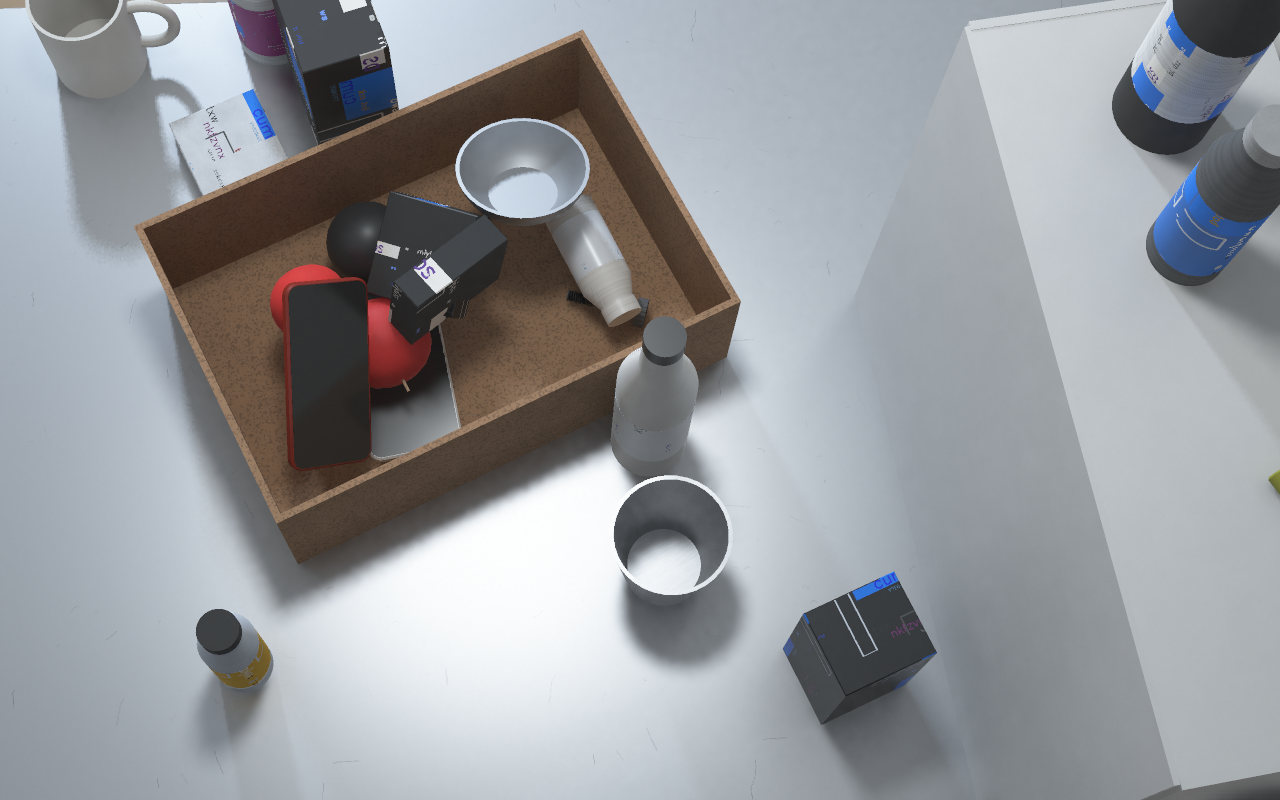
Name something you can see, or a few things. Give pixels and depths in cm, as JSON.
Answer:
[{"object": "box", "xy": [337, 63], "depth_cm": 139.3}]

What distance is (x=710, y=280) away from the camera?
1.43m

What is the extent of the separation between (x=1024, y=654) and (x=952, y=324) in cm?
22.6

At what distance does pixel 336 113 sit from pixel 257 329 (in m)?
0.19

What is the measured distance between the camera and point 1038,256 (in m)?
1.08

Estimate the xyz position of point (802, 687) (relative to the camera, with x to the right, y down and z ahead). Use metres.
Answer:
(0.125, 0.220, 1.419)

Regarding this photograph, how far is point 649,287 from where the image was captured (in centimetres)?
152.1

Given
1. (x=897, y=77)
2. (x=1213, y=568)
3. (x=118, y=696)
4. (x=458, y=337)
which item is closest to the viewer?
(x=1213, y=568)

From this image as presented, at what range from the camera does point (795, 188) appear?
1560 millimetres

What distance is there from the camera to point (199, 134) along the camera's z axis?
4.992ft

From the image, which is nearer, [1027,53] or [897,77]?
[1027,53]

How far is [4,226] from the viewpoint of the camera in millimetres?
1516

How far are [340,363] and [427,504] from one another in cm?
13.9

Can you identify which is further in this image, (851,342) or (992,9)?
(992,9)

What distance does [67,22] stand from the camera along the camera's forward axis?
5.121 ft

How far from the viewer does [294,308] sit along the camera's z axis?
4.467 feet

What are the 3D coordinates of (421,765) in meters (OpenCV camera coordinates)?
(-0.164, 0.274, 1.388)

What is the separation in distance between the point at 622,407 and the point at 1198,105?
483 millimetres
